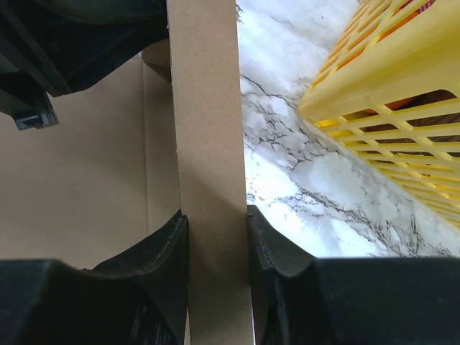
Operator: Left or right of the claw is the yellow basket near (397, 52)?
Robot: right
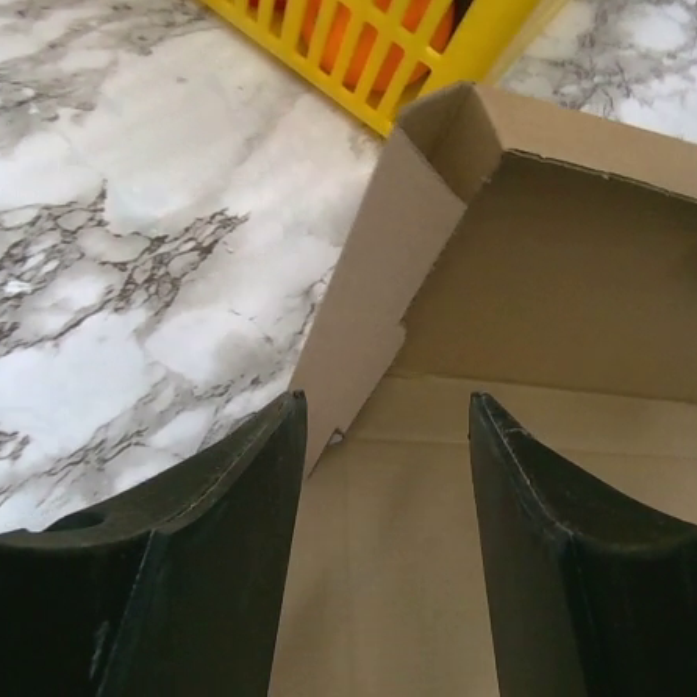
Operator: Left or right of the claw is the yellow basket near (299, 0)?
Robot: left
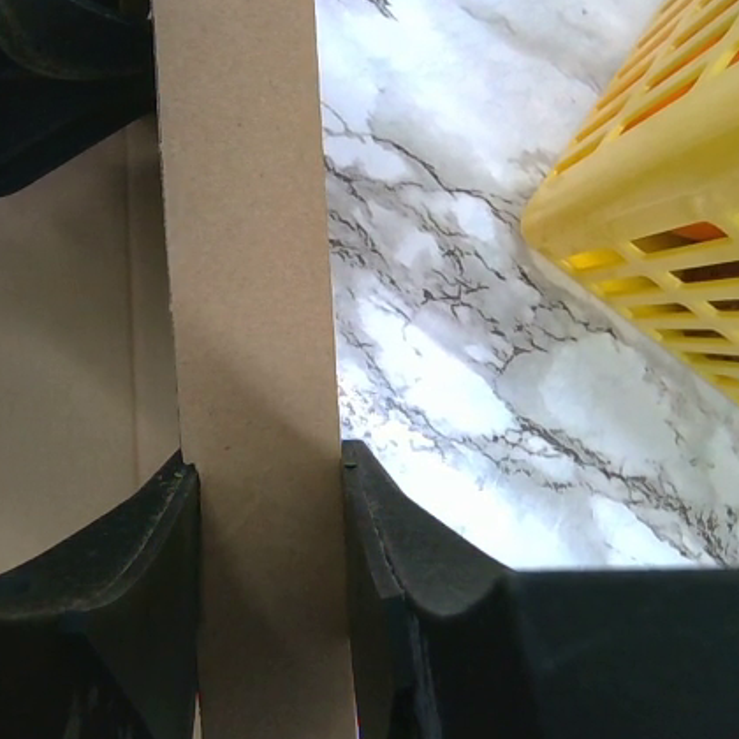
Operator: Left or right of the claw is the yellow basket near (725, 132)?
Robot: right
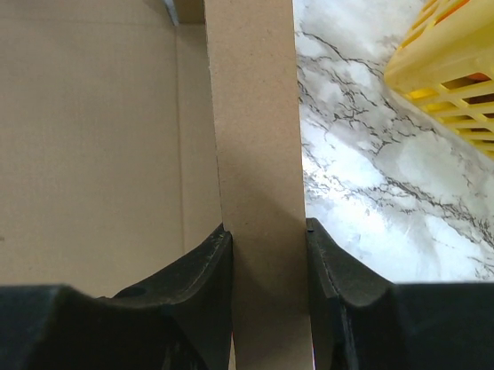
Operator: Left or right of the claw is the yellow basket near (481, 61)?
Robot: right
